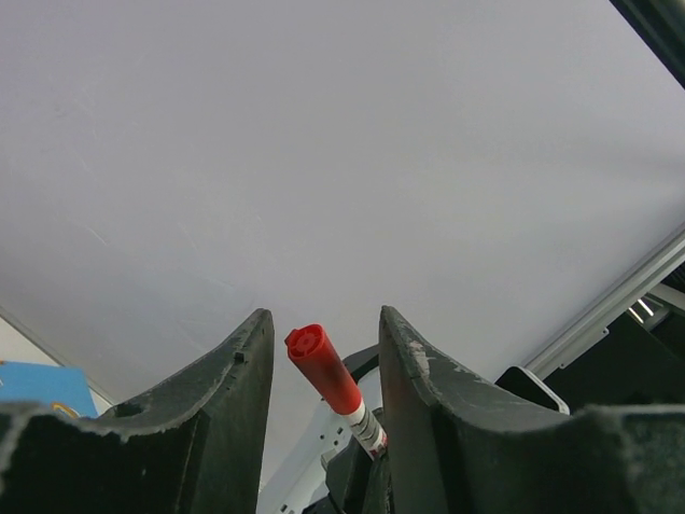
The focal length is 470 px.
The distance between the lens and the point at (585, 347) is 0.761 meters.
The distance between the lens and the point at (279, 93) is 0.674 meters.
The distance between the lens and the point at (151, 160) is 0.696 meters.
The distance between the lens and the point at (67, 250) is 0.726 meters.
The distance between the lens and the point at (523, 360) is 0.774 meters.
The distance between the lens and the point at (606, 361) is 0.916 meters.
